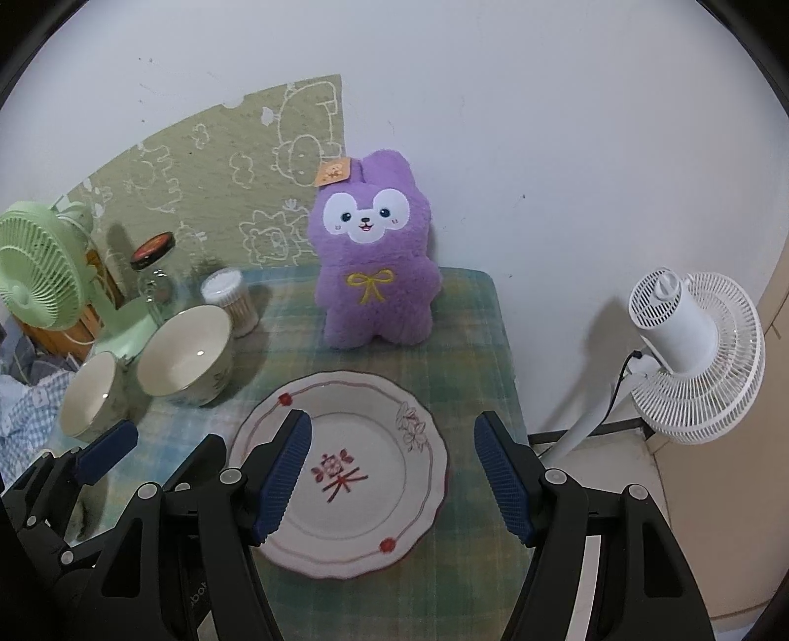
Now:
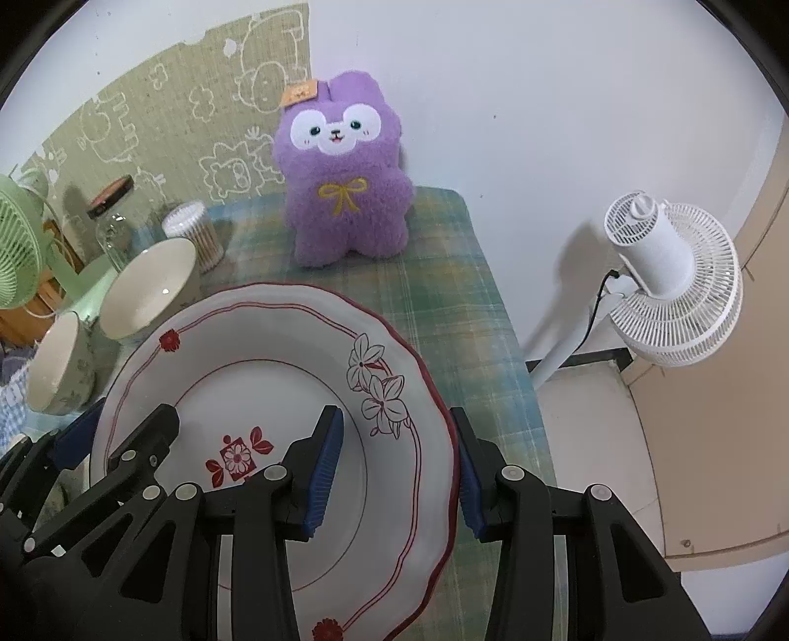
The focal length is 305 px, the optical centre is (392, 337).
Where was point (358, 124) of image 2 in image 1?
[387, 212]
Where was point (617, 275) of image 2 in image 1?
[639, 355]
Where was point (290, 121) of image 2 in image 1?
[323, 203]
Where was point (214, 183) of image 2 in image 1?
[253, 247]
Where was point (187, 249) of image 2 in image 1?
[223, 320]
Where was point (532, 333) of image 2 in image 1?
[560, 402]
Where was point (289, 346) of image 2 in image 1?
hidden
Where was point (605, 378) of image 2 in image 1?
[630, 446]
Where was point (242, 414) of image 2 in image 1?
hidden
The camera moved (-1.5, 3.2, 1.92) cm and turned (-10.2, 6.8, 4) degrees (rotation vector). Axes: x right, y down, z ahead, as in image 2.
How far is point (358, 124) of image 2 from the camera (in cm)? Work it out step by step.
Same point in image 1: (387, 212)
Lens distortion: too large to triangulate
Depth: about 23.9 cm
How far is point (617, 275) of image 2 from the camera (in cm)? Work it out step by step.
Same point in image 1: (639, 355)
Lens distortion: too large to triangulate
Depth: about 36.1 cm
